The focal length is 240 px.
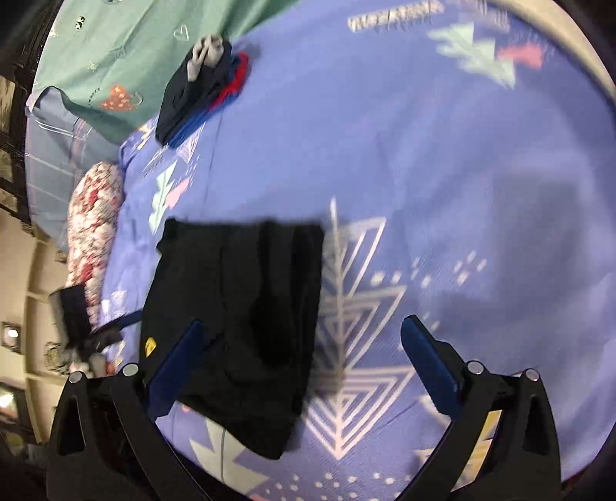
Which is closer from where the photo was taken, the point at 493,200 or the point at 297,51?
the point at 493,200

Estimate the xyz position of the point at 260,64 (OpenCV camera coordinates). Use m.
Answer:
(-0.092, -0.381, 0.364)

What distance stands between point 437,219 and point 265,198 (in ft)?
0.642

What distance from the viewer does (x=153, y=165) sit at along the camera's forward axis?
0.544 m

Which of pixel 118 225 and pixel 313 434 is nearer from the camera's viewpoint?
pixel 313 434

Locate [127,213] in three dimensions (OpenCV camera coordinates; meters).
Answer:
(-0.575, -0.126, 0.605)

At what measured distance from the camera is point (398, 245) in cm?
18.0

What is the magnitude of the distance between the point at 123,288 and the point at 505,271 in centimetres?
76.7

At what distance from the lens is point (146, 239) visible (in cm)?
47.9

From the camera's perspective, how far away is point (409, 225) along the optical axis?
180 mm

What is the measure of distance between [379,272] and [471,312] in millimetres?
80

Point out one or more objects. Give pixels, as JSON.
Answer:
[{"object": "floral pillow", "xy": [94, 231]}, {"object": "green blanket", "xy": [127, 50]}]

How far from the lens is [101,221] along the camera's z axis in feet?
1.927

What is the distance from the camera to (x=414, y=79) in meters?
0.211

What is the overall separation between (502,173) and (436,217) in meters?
0.078

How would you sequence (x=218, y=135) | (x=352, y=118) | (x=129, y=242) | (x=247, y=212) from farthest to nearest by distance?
(x=129, y=242) > (x=218, y=135) > (x=247, y=212) > (x=352, y=118)

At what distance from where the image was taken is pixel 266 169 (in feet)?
0.970

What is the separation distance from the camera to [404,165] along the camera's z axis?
196mm
